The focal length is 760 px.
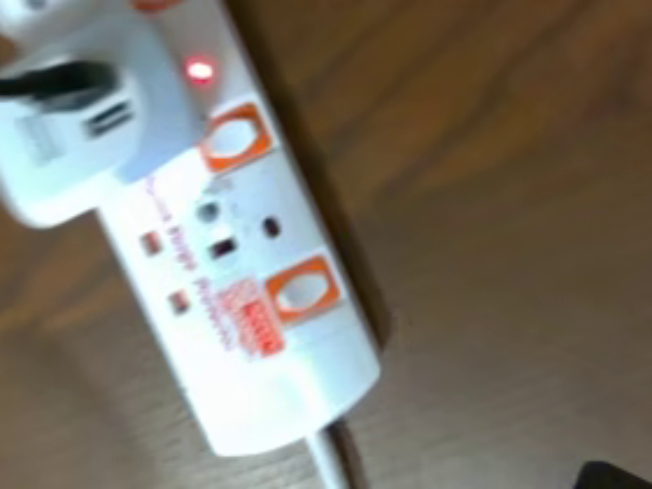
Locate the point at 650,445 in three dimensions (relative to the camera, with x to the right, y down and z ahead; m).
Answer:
(0.105, 0.068, 0.278)

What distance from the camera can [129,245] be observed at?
25.1cm

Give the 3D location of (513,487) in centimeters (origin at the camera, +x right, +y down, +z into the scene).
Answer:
(6.4, 8.6, 28.4)

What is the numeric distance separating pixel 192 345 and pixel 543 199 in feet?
0.406

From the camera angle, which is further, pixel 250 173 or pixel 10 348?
pixel 10 348

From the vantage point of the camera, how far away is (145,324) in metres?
0.284

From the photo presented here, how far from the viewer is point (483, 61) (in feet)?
0.844

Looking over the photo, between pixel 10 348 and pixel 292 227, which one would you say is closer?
pixel 292 227

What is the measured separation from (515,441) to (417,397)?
0.118 ft

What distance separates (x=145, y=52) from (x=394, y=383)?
5.76 inches

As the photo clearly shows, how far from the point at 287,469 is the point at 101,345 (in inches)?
3.41

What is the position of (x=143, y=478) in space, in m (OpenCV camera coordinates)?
(-0.074, 0.096, 0.298)

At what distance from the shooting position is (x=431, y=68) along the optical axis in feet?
0.848

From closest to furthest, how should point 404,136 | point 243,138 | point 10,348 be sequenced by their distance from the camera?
point 243,138 < point 404,136 < point 10,348

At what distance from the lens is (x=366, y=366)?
0.850 ft

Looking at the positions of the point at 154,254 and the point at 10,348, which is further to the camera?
the point at 10,348

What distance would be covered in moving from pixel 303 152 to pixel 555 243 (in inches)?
3.40

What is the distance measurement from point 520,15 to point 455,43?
0.020m

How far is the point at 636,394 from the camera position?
0.275 meters

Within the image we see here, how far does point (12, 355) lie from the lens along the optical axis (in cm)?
29.2

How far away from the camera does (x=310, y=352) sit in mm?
253

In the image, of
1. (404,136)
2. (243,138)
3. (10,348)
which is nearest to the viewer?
(243,138)

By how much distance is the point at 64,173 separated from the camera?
0.214 metres
